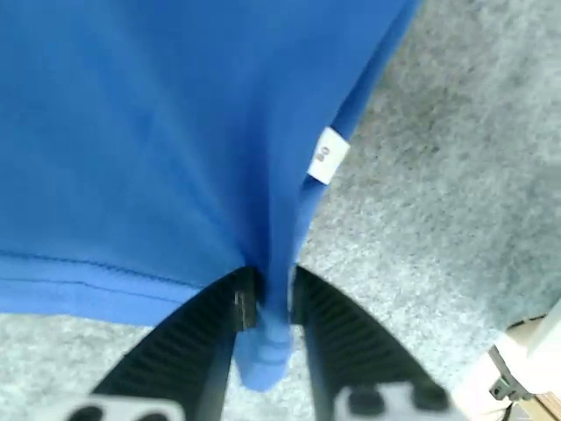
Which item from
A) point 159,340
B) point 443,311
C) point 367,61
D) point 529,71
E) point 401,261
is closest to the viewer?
point 159,340

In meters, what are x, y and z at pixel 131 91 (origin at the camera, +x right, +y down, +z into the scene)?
(-0.038, -0.031, 0.102)

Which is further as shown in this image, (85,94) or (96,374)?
(96,374)

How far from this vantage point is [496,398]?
252 millimetres

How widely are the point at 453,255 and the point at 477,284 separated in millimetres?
24

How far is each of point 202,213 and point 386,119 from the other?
0.07m

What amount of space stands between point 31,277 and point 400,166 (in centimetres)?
12.5

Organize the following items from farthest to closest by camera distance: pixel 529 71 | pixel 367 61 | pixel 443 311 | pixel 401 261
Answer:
pixel 443 311 → pixel 401 261 → pixel 529 71 → pixel 367 61

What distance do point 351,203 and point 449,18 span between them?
66mm

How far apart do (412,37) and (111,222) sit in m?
0.11

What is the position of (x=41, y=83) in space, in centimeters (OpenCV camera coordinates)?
(-5.9, -3.2, 9.9)

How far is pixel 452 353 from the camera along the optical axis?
201 mm

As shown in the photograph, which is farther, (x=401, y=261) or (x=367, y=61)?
(x=401, y=261)

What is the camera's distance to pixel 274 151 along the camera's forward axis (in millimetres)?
118

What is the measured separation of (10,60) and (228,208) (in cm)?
6.7

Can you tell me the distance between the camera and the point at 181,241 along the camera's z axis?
4.93 inches

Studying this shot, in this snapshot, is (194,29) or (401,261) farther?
(401,261)

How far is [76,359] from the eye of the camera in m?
0.14

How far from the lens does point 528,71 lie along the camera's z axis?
14.0 cm

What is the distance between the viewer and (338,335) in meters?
0.10

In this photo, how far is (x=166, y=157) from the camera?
112 millimetres

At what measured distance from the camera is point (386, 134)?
13.5cm

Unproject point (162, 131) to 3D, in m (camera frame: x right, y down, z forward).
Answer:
(-0.032, -0.022, 0.108)
